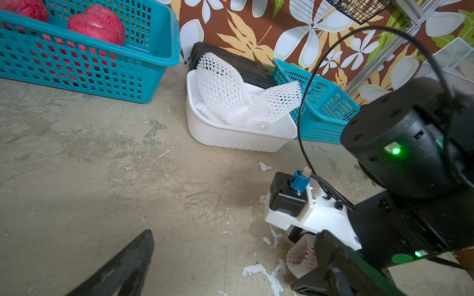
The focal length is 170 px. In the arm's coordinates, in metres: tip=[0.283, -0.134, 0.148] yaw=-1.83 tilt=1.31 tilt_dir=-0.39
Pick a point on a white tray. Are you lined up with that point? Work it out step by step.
White tray: at (211, 134)
Where the gripper would land, going straight down: (183, 284)
Error right in the image ≈ -0.004 m
Error up in the image ≈ 0.184 m
Image right, in the arm's axes = (cos(yaw), sin(yaw)) = (cos(-1.83), sin(-1.83)) = (-0.256, -0.967)
Image up, in the arm's axes = (-sin(yaw), cos(yaw)) = (0.967, -0.256)
Move = error right × image right + error up × image up = -0.004 × (-0.256, -0.967) + 0.184 × (0.967, -0.256) = (0.179, -0.043) m
Target = tip + move = (0.283, -0.134) + (0.179, -0.043) = (0.462, -0.177) m
Distance to move = √(0.179² + (-0.043)²) = 0.184 m
Lined up (within 0.02 m)? 0.184 ≥ 0.02, so no
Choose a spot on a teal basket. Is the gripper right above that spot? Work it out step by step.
Teal basket: at (48, 56)
Where the gripper would land, going straight down: (183, 284)
Error right in the image ≈ -0.232 m
Error up in the image ≈ 0.196 m
Image right, in the arm's axes = (cos(yaw), sin(yaw)) = (cos(-1.83), sin(-1.83)) = (-0.256, -0.967)
Image up, in the arm's axes = (-sin(yaw), cos(yaw)) = (0.967, -0.256)
Move = error right × image right + error up × image up = -0.232 × (-0.256, -0.967) + 0.196 × (0.967, -0.256) = (0.249, 0.174) m
Target = tip + move = (0.283, -0.134) + (0.249, 0.174) = (0.532, 0.040) m
Distance to move = √(0.249² + 0.174²) = 0.304 m
Lined up (within 0.02 m)? 0.304 ≥ 0.02, so no
